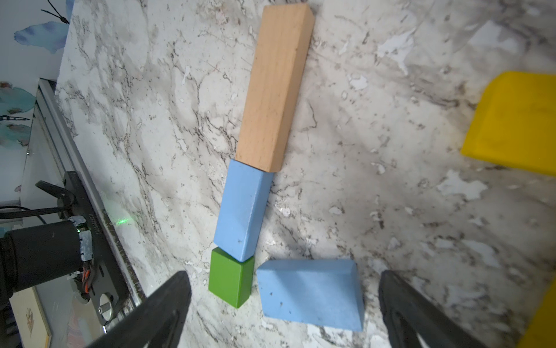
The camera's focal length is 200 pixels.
the light blue block breadth (centimetres): 3
real length of the light blue block (centimetres): 6
range the light blue block at pixel (x=242, y=211) to the tan bar at pixel (x=275, y=87) (centimetres): 8
closest to lens, the tan bar or the green cube: tan bar
